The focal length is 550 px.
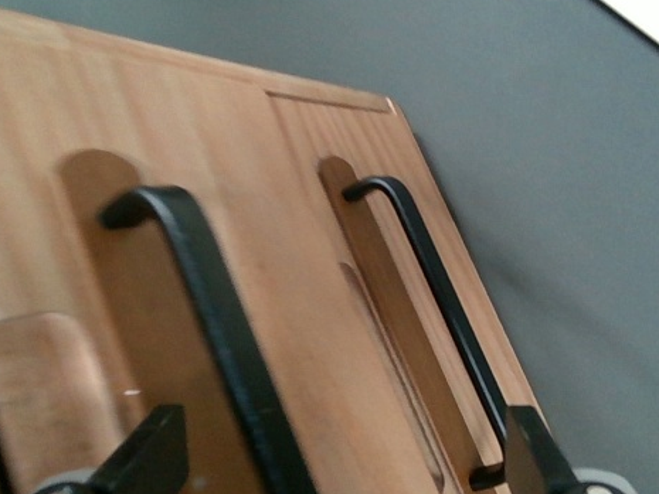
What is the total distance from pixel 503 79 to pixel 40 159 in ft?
0.968

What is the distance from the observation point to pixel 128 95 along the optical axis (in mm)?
209

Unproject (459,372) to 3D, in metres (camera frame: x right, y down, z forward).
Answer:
(0.072, 0.069, 0.298)

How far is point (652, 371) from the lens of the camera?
1.098 feet

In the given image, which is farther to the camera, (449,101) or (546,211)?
(449,101)

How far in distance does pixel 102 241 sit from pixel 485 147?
11.07 inches

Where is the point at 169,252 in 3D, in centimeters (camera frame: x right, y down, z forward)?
(-4.4, 0.1, 15.5)

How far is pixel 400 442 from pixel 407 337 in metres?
0.057

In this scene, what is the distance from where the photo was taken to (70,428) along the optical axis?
6.00 inches

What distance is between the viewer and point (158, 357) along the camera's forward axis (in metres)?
0.162

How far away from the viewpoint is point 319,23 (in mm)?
443

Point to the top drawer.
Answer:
(99,354)

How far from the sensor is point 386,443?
0.769ft

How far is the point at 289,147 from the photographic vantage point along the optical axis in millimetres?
273

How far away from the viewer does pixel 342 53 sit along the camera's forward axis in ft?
1.426

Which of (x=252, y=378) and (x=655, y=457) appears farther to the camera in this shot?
(x=655, y=457)

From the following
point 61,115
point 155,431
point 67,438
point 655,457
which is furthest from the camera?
point 655,457

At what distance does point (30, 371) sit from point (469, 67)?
1.079ft
